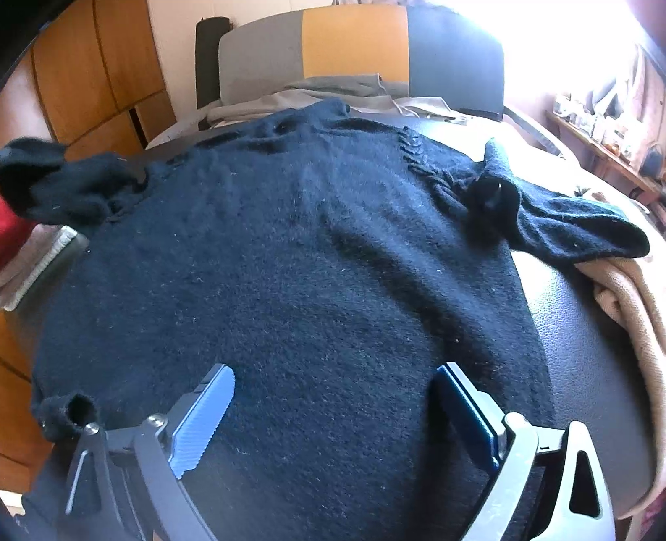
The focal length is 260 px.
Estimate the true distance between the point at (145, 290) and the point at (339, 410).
about 0.16 m

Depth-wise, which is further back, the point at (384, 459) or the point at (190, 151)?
the point at (190, 151)

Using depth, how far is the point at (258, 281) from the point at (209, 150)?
about 0.27 m

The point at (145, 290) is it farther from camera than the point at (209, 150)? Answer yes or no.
no

